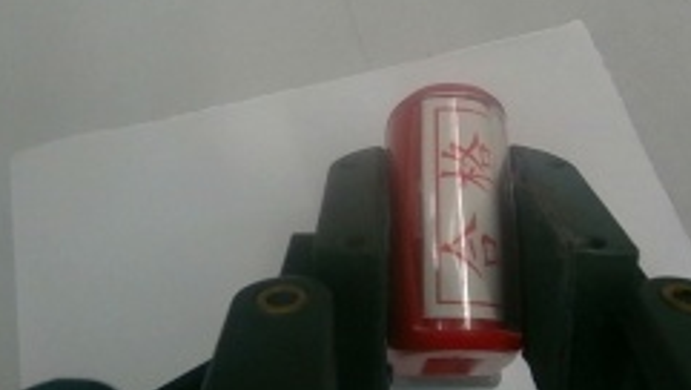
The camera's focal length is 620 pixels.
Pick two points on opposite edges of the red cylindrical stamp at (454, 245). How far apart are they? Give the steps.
Real span ≈ 4.5 cm
Endpoints: (452, 84), (456, 376)
Apparent span = √((456 − 452)² + (376 − 84)²) = 292 px
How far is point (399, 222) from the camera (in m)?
0.09
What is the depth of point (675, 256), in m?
0.14
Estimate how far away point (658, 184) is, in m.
0.14
